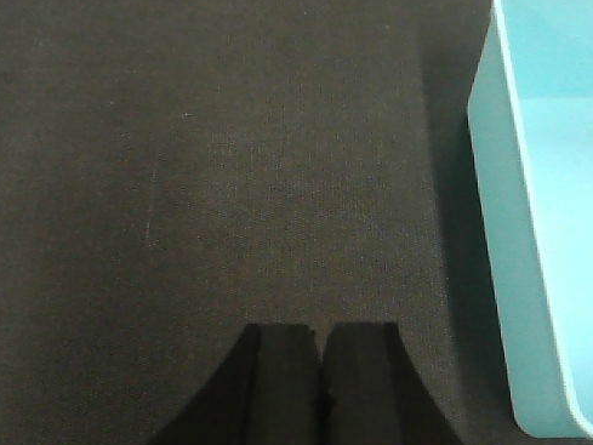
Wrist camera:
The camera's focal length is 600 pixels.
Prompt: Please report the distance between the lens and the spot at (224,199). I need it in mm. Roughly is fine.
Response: 387 mm or so.

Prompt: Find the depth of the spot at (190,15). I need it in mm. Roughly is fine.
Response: 445 mm.

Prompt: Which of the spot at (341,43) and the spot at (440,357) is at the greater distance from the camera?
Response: I'd go with the spot at (341,43).

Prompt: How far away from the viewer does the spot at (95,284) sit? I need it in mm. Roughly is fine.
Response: Around 365 mm.

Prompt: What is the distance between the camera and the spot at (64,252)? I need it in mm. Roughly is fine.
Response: Roughly 373 mm.

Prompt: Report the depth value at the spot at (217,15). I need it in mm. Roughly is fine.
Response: It's about 445 mm away.

